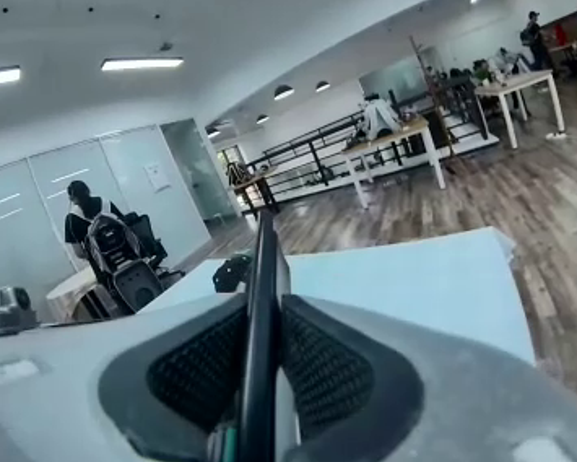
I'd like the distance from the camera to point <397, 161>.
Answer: It's about 3.35 m away.
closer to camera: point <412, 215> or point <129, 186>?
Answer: Point <412, 215> is closest.
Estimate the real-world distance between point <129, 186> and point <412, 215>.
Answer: Just about 3.72 m.
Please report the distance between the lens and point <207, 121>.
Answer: The camera is 4.40 m from point <207, 121>.
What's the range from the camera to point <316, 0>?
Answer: The depth is 2.55 m.
